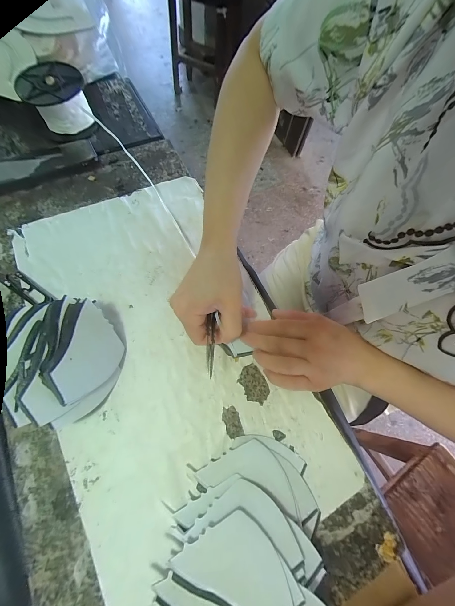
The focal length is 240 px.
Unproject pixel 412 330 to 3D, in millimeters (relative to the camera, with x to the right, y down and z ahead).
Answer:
(160, 24, 208)

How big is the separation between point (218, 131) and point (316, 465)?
0.375 m

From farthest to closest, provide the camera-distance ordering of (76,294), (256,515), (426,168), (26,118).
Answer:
(26,118) → (76,294) → (256,515) → (426,168)

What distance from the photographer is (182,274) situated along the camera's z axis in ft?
1.028

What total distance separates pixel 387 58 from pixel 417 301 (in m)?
0.171

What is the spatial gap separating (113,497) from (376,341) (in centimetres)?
30.6

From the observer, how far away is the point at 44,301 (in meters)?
0.278

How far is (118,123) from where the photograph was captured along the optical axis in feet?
1.404

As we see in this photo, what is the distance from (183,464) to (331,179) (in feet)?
1.112

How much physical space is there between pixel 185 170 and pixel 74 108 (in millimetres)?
193

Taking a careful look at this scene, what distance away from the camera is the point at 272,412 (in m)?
0.258

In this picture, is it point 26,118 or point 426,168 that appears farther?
point 26,118

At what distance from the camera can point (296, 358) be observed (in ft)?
0.788

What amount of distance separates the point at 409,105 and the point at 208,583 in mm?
384

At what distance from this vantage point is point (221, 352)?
27.7 cm

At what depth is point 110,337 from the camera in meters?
0.254

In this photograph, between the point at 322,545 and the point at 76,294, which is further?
the point at 76,294

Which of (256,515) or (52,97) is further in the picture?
(52,97)

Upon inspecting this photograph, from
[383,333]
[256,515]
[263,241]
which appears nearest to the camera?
[256,515]

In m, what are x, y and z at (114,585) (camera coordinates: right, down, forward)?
(-0.095, 0.237, 0.201)

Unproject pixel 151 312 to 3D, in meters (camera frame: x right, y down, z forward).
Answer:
(-0.092, 0.012, 0.289)

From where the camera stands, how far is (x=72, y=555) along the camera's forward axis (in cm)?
20.6

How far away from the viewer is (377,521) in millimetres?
229
